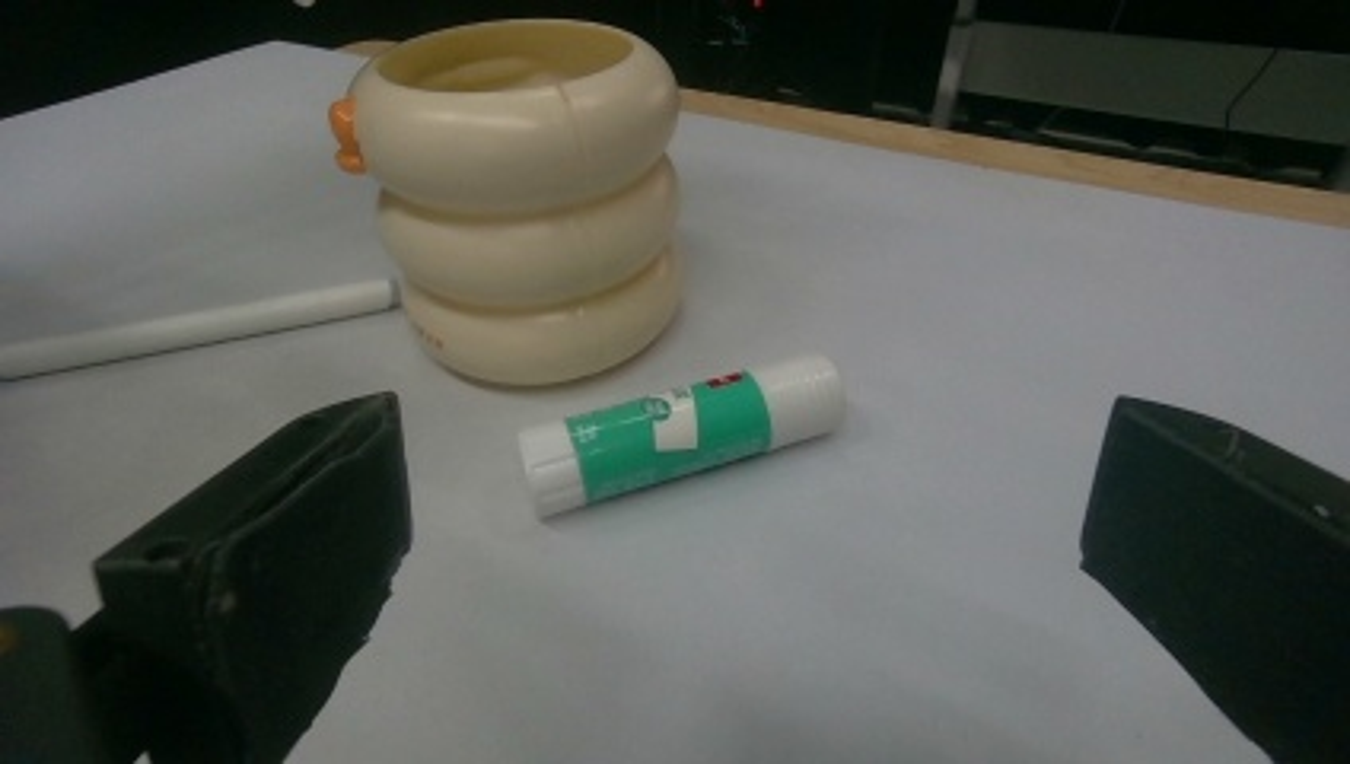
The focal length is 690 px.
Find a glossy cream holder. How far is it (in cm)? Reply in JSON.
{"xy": [504, 119], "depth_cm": 17.9}
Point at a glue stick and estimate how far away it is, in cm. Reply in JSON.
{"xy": [616, 450], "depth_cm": 18.9}
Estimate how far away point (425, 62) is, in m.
0.227
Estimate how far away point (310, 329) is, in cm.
27.1
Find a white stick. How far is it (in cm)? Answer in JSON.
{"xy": [52, 354], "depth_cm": 25.2}
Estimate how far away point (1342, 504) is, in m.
0.061
